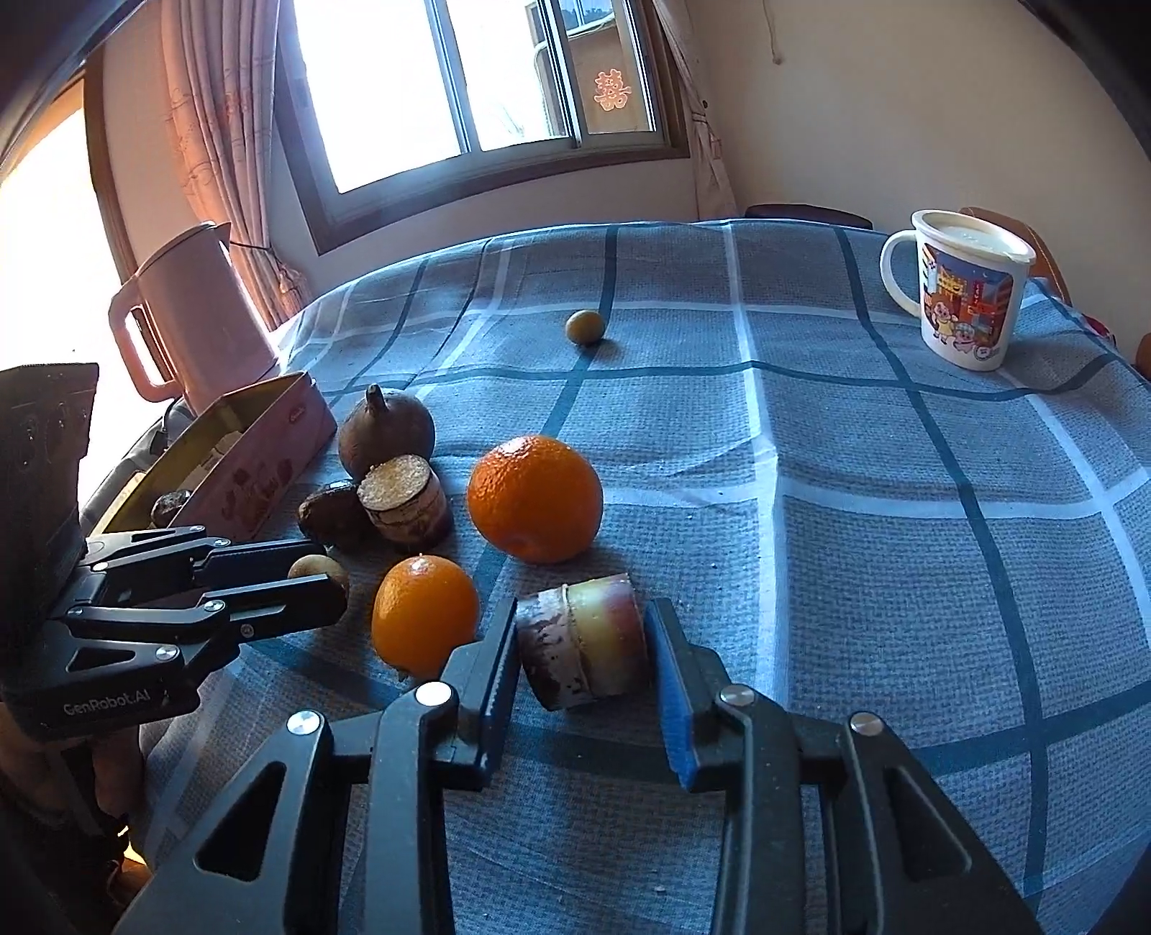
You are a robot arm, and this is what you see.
Q1. Which is the more distant of the dark wrinkled fruit at (333, 517) and the orange at (533, 491)?
A1. Probably the dark wrinkled fruit.

Q2. Can you estimate how wide the orange at (533, 491) actually is (m)?
A2. About 0.047 metres.

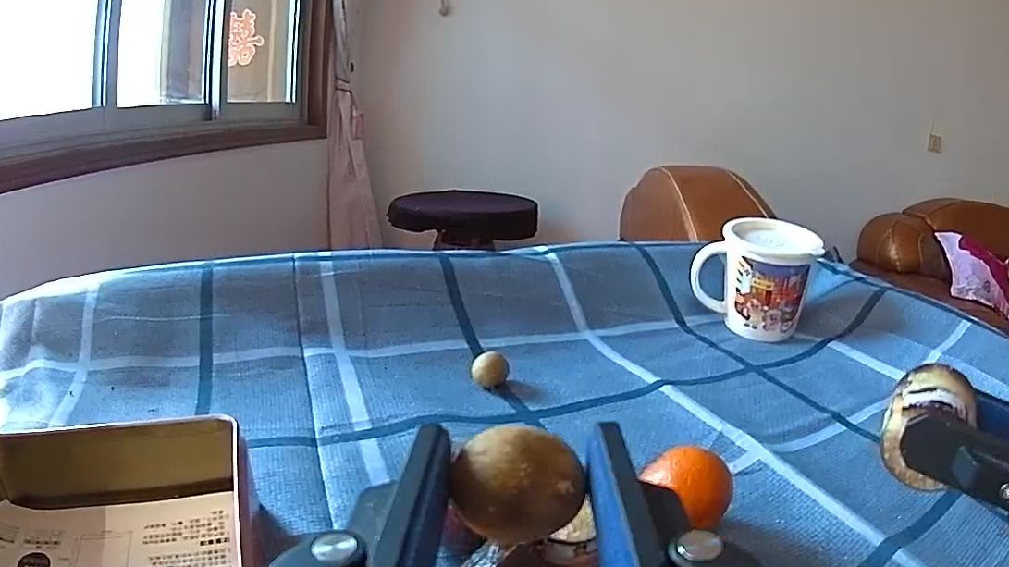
Q3. Can you estimate how wide the small round fruit at (515, 479) actually is (m)?
A3. About 0.027 metres.

